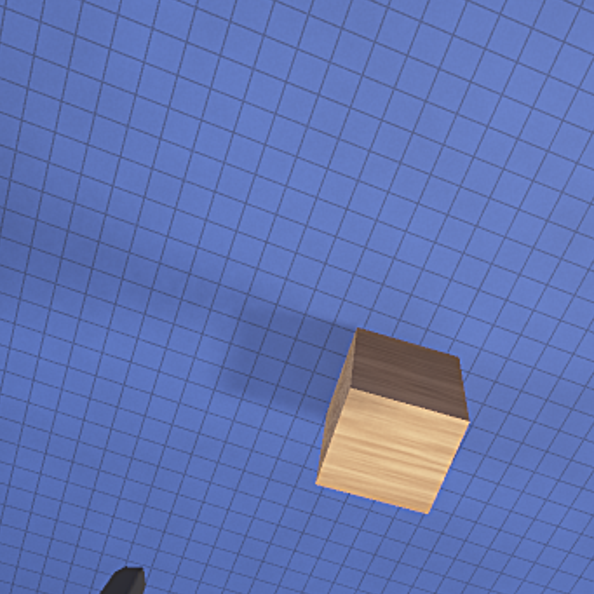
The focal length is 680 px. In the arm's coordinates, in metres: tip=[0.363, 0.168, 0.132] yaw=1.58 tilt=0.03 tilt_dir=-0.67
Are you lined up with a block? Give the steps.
Block: pixel (392, 422)
Spot straight below the gripper: (378, 439)
Gap right in the image ≈ 0.003 m
Gap up in the image ≈ 0.005 m
Image right, in the arm's axes = (cos(yaw), sin(yaw)) = (cos(1.58), sin(1.58)) = (-0.009, 1.000)
Image up, in the arm's axes = (-sin(yaw), cos(yaw)) = (-1.000, -0.009)
Move = gap right * image right + gap up * image up = 0.003 * (-0.009, 1.000) + 0.005 * (-1.000, -0.009) = (-0.005, 0.003) m
Target = tip + move = (0.363, 0.168) + (-0.005, 0.003) = (0.358, 0.171) m
Distance to move = sqrt((-0.005)^2 + 0.003^2) = 0.006 m
Lined up (within 0.02 m)? 0.006 < 0.02, so yes
